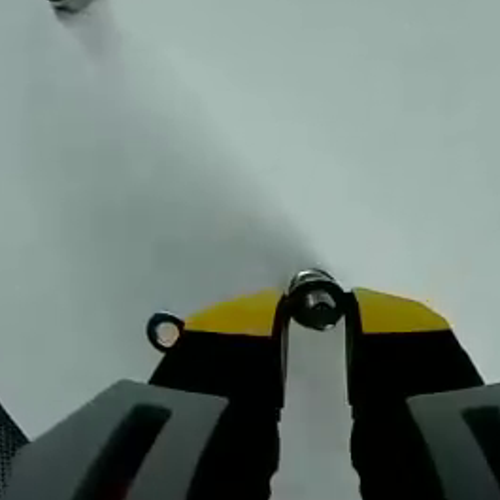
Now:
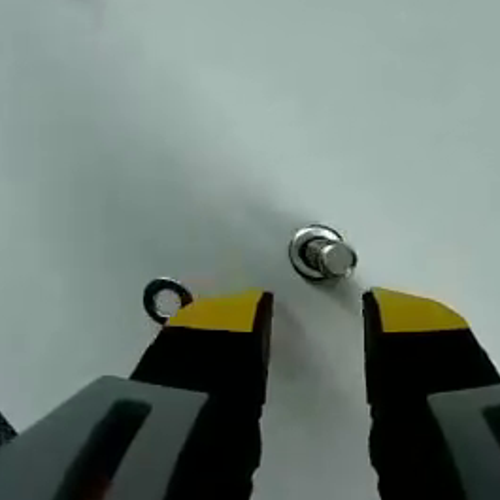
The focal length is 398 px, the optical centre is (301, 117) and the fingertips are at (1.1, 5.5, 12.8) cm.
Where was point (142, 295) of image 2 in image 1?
[145, 327]
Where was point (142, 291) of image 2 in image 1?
[145, 323]
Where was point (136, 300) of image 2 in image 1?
[140, 329]
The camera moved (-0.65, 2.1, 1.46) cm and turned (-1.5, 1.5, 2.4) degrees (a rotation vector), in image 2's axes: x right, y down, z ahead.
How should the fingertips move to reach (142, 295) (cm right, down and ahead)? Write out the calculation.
Same point in image 1: (145, 327)
Lens distortion: too large to triangulate
Depth ≈ 13.4 cm
Right of the camera ≈ -6.2 cm
Down from the camera ≈ 6.9 cm
Offset = (right, down, depth) - fingertips = (-6.2, 6.9, 13.4) - (1.1, 5.5, 12.8) = (-7.3, 1.4, 0.6) cm
Would the fingertips close on that exact spot? no
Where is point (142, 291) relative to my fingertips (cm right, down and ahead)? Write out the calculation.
Same point in image 1: (145, 323)
Lens distortion: too large to triangulate
Depth ≈ 13.4 cm
Right of the camera ≈ -6.1 cm
Down from the camera ≈ 6.7 cm
Offset = (right, down, depth) - fingertips = (-6.1, 6.7, 13.4) - (1.1, 5.5, 12.8) = (-7.2, 1.2, 0.6) cm
Would the fingertips close on that exact spot? no
